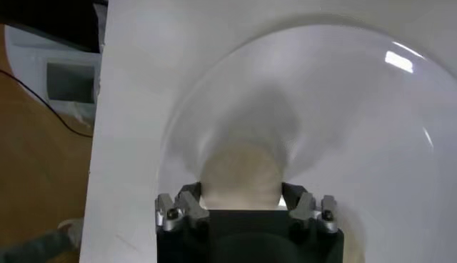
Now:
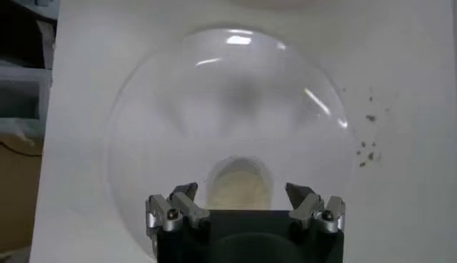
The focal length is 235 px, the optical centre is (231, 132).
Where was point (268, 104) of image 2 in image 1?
[369, 134]
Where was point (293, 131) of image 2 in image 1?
[400, 174]
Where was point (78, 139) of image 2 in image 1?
[125, 159]
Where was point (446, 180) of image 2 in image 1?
out of view
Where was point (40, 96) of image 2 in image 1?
[95, 81]
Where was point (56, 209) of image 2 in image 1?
[100, 236]
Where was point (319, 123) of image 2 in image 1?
[443, 168]
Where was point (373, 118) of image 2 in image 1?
out of view
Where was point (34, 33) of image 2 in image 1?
[91, 17]
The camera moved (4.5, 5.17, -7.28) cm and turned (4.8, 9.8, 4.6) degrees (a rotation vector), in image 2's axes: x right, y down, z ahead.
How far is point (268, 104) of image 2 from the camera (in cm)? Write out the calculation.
Match in image 1: (369, 134)
Lens distortion: small
With the camera's turn undone = (369, 134) rotated by (-4.8, -9.8, -4.6) degrees = (320, 144)
Disparity in x = 320 - 268 = 52 px
Pixels from centre = 320 - 231 = 89 px
Depth = (focal length * move right - pixels from centre * move ahead) / disparity = (235 * 4.5 - 89 * (-7.28)) / 52 = (1057.5 - (-647.92)) / 52 = 1705.42 / 52 = 32.8 cm
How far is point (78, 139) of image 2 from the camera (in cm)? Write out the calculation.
Match in image 1: (125, 159)
Lens distortion: small
With the camera's turn undone = (125, 159) rotated by (-4.8, -9.8, -4.6) degrees = (74, 194)
Disparity in y = 194 - 139 = 55 px
Pixels from centre = 194 - 132 = 62 px
Depth = (focal length * move down - pixels from centre * move ahead) / disparity = (235 * 5.17 - 62 * (-7.28)) / 55 = (1214.95 - (-451.36)) / 55 = 1666.31 / 55 = 30.3 cm
